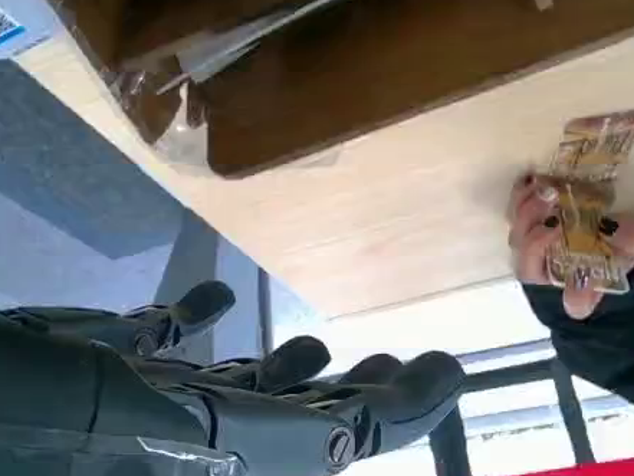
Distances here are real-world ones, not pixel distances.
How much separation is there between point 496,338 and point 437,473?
0.960m

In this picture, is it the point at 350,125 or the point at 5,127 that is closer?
the point at 350,125

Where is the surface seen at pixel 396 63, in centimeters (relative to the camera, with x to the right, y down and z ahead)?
(2.0, -4.5, 16.1)

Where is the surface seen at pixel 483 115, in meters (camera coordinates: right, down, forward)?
(0.102, -0.075, 0.383)

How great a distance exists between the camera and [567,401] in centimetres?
340.9

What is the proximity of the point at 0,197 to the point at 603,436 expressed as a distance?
3.373 meters

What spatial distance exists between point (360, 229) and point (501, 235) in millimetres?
127

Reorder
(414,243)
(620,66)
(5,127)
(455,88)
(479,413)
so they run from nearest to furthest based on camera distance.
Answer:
(455,88)
(620,66)
(414,243)
(5,127)
(479,413)

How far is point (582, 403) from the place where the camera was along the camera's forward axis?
353.5 cm

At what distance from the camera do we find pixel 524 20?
14.9cm

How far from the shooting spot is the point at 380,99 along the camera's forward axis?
0.160m

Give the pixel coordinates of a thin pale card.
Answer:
[216, 53]

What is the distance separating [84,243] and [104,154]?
20.19 inches

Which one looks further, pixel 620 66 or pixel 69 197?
pixel 69 197

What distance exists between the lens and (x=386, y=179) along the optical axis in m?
0.437

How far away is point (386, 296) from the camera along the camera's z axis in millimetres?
626

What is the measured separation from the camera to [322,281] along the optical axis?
1.888ft

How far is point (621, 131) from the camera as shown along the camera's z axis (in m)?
0.413
